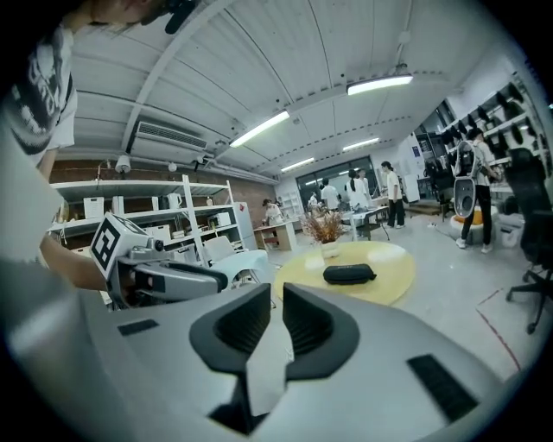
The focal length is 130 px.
(1) Point (231,125) farther than the case at (350,273) by? Answer in a sentence.
Solution: Point (231,125) is farther by 1.74m.
(2) Compute the depth of point (261,123) in camera coordinates. Tell me briefly.
Solution: Close to 1.79m.
(3) Depth estimate for point (366,295), please. Answer in a sentence.
Solution: Point (366,295) sits about 0.29m away.
(4) How far from the camera would you say point (225,243) is? Tell me briefly.
Solution: 2.10m or so.
(5) Distance between the case at (350,273) and point (225,243) please
Tell me briefly.
Solution: Around 2.08m, point to point.
(6) Which is closer to the camera if you compare point (332,136) and point (291,158)? Tell me briefly.
Solution: Point (332,136), by the look of it.
(7) What is the depth value of point (244,244)? Tell me briefly.
Solution: 2.77m.
